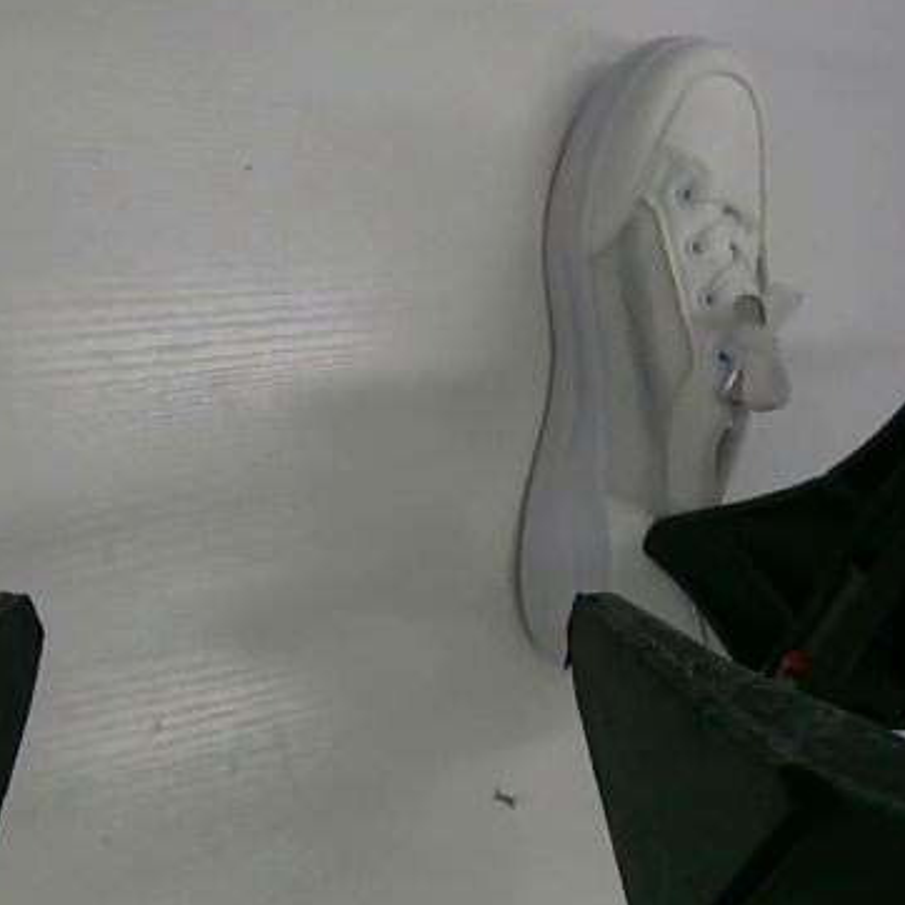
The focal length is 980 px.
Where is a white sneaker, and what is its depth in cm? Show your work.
Pixel: (668, 313)
Edges: (557, 344), (778, 361)
Apparent size = √((778 - 557)² + (361 - 344)²) = 222 px
Physical size ≈ 8.2 cm
Depth = focal length × physical size / apparent size = 980 × 8.2 / 222 = 36.2 cm
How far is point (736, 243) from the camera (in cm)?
34.4
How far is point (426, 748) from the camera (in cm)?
35.4
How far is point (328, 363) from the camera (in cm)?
33.1
